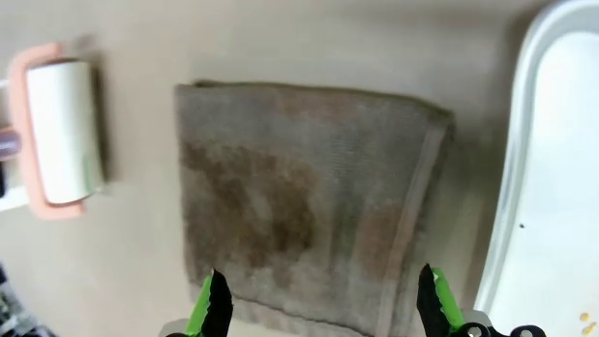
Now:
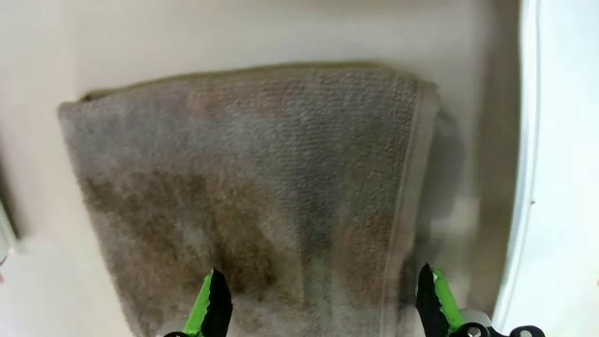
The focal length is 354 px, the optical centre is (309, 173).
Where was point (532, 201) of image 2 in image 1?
[521, 225]
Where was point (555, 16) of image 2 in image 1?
[559, 78]
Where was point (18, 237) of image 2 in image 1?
[106, 180]
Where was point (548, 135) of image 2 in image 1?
[541, 172]
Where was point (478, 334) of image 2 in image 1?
on the gripper
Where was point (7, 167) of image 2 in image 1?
[113, 122]
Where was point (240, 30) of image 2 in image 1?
[320, 58]
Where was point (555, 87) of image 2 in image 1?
[552, 135]
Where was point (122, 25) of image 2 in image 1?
[234, 36]
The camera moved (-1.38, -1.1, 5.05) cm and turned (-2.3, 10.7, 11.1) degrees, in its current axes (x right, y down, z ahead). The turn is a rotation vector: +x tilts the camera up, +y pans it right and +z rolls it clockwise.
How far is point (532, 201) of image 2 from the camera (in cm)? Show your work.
Match in image 1: (521, 225)
Lens distortion: too large to triangulate
Estimated depth ≈ 13.5 cm
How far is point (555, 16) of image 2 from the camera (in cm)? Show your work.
Match in image 1: (559, 78)
Lens distortion: too large to triangulate
Estimated depth ≈ 10.5 cm
